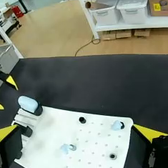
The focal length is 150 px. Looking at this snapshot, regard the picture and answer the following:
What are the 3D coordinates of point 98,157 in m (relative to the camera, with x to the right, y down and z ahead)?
(0.027, 0.132, 0.246)

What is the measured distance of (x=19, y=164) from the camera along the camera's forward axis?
29.0 centimetres

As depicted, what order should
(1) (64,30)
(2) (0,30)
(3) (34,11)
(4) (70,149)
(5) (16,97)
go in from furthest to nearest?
(3) (34,11), (1) (64,30), (2) (0,30), (5) (16,97), (4) (70,149)

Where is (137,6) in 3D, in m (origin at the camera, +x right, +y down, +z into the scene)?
(0.528, -0.743, 1.269)

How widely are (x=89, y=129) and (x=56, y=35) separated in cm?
221.3

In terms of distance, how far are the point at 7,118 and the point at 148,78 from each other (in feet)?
1.31

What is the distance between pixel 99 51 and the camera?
1.66m

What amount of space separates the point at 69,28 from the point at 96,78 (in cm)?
210.9

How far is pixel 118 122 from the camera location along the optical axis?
0.27 m

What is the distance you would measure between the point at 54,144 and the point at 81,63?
239 millimetres

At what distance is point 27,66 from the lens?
0.53 metres

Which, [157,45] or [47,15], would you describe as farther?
[47,15]

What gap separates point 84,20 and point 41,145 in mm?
2275

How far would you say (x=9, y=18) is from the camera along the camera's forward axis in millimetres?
3335

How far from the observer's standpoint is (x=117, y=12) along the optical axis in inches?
58.75

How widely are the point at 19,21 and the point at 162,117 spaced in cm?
432.6

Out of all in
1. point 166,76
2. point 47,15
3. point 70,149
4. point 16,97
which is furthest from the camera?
point 47,15

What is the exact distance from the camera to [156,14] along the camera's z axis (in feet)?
4.54

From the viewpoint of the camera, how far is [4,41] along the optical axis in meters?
2.97

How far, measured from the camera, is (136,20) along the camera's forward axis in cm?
141.3

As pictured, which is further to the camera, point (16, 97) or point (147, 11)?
point (147, 11)

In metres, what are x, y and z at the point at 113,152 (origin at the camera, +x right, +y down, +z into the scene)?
(0.053, 0.121, 0.243)

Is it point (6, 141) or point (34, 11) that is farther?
point (34, 11)
